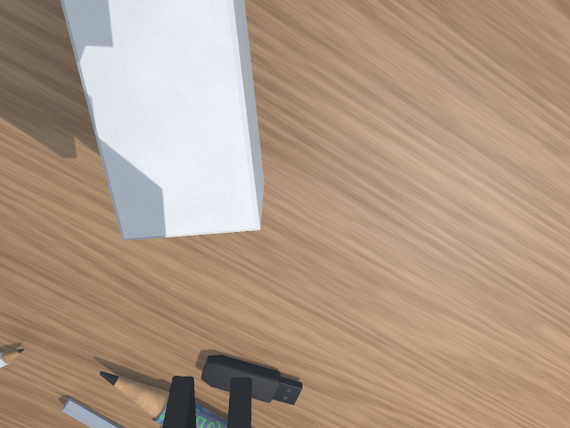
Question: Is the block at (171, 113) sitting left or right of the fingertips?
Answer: left

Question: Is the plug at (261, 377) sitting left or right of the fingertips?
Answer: right

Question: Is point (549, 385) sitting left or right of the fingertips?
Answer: right

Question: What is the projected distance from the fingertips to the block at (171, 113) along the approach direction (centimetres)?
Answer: 5.7

